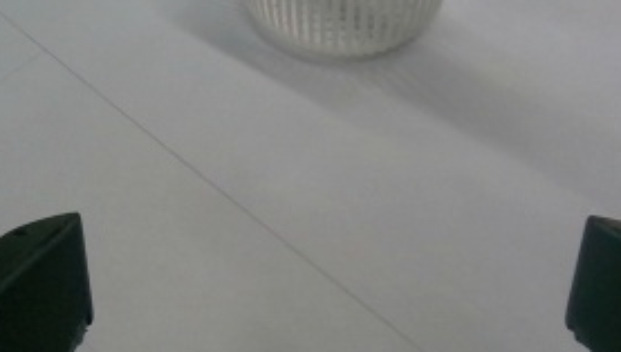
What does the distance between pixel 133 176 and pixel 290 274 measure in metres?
0.099

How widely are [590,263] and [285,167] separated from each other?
17.2 centimetres

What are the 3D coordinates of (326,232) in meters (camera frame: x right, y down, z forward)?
(0.007, 0.026, 0.226)

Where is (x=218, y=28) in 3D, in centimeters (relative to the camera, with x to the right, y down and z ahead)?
(-5.7, -9.2, 30.5)

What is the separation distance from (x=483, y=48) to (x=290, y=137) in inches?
4.83

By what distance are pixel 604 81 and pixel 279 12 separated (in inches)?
6.94

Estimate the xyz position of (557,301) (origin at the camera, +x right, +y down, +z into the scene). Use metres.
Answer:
(0.102, 0.052, 0.205)

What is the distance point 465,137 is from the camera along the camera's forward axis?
0.252 metres

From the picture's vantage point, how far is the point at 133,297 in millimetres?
212

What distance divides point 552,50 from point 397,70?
0.283 ft

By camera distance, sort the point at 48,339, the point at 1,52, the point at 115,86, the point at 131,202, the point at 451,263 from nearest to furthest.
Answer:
the point at 48,339
the point at 451,263
the point at 131,202
the point at 115,86
the point at 1,52

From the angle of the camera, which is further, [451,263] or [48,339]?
[451,263]

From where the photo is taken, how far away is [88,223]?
23.4 cm

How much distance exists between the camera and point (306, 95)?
0.893ft

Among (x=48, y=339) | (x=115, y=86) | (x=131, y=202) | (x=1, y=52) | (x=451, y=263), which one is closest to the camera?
(x=48, y=339)

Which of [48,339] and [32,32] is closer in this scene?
[48,339]

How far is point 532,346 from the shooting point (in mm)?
196

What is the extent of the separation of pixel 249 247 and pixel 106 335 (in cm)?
7.3

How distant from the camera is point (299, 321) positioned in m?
0.204

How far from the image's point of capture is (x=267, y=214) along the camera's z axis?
23.3cm

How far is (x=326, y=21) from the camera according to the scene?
0.259 m

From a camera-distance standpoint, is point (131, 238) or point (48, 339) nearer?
point (48, 339)

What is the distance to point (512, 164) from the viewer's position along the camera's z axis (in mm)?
242
